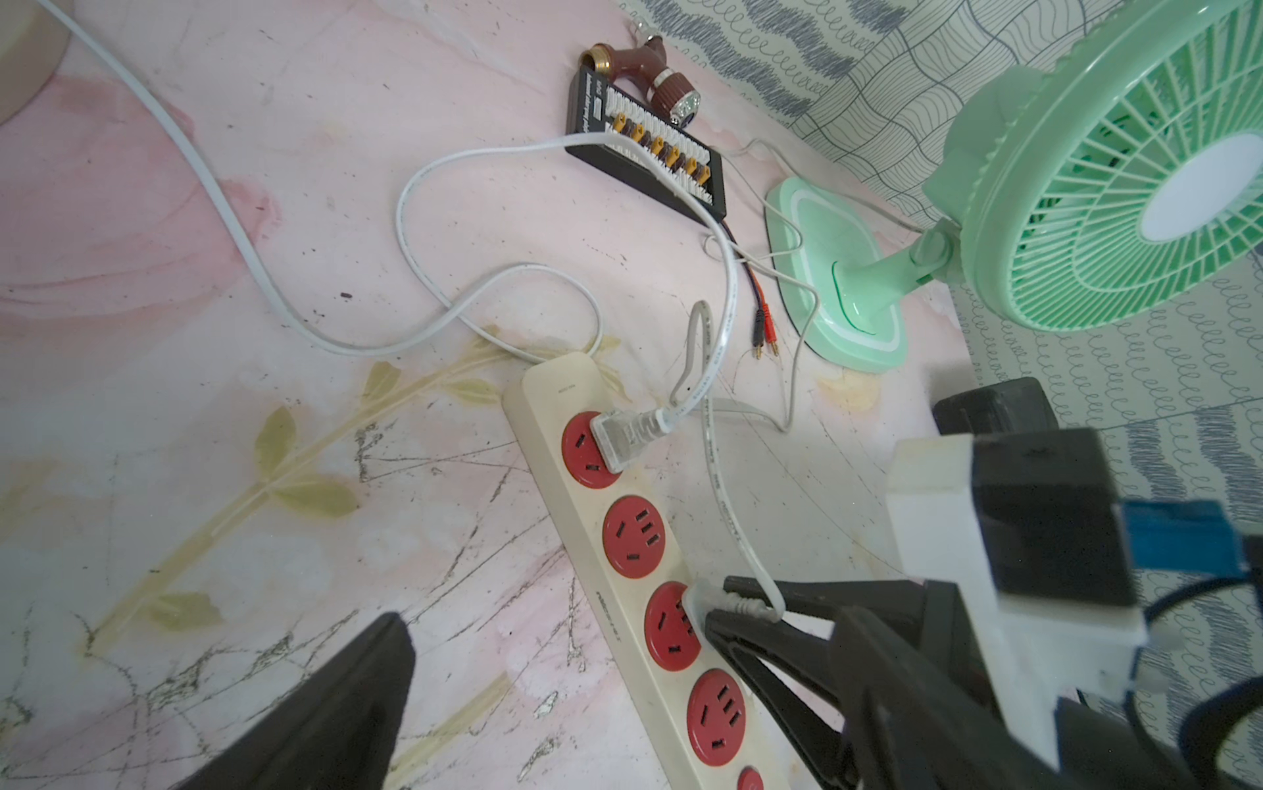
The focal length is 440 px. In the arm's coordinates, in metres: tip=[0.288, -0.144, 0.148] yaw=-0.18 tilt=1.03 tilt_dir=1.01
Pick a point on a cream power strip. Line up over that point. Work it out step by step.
Cream power strip: pixel (691, 698)
Spot straight below the gripper: (467, 626)
Error right in the picture ≈ 0.104 m
Error up in the picture ≈ -0.029 m
Picture right, in the arm's axes = (cos(yaw), sin(yaw)) = (cos(-0.18), sin(-0.18)) = (0.984, -0.179)
Picture up, in the arm's axes = (-sin(yaw), cos(yaw)) = (0.179, 0.984)
Move = error right * picture right + error up * picture up = 0.104 * (0.984, -0.179) + (-0.029) * (0.179, 0.984) = (0.097, -0.047) m
Target = tip + move = (0.288, -0.144) + (0.097, -0.047) = (0.385, -0.191) m
Length of the move = sqrt(0.097^2 + (-0.047)^2) = 0.108 m
Already lined up (within 0.02 m)? 0.108 >= 0.02, so no
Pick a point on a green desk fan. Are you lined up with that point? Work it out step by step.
Green desk fan: pixel (1094, 185)
Spot straight below the gripper: (467, 626)
Error right in the picture ≈ 0.277 m
Error up in the picture ≈ 0.215 m
Picture right, in the arm's axes = (cos(yaw), sin(yaw)) = (cos(-0.18), sin(-0.18)) = (0.984, -0.179)
Picture up, in the arm's axes = (-sin(yaw), cos(yaw)) = (0.179, 0.984)
Move = error right * picture right + error up * picture up = 0.277 * (0.984, -0.179) + 0.215 * (0.179, 0.984) = (0.311, 0.162) m
Target = tip + move = (0.288, -0.144) + (0.311, 0.162) = (0.599, 0.018) m
Length of the move = sqrt(0.311^2 + 0.162^2) = 0.351 m
Lined up (within 0.02 m)? 0.351 >= 0.02, so no
